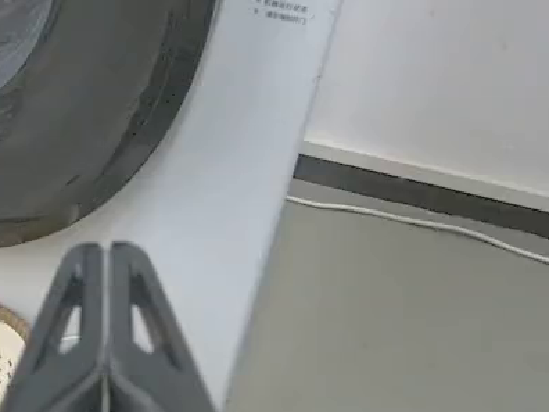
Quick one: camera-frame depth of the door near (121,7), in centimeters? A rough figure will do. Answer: That's 36 cm.
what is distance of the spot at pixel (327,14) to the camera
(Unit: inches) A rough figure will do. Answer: About 15 in.
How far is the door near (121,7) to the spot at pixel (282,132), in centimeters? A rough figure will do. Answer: I'd say 13 cm.
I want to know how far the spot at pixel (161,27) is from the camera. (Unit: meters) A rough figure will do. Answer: It's about 0.36 m away.
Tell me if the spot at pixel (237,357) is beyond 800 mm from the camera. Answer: No.
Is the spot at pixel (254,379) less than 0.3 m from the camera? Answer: No.
